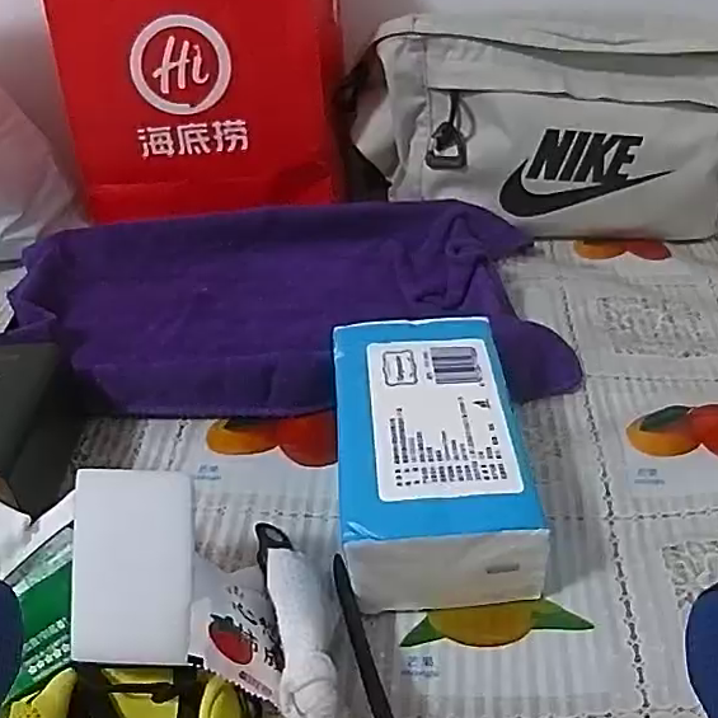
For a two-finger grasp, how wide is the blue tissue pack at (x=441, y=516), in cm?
Probably around 8.7 cm.
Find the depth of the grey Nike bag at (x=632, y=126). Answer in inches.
About 23.0 in from the camera.
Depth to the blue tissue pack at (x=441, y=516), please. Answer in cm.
About 32.8 cm.
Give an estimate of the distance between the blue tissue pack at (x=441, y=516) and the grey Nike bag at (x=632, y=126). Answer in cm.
Just about 40.4 cm.
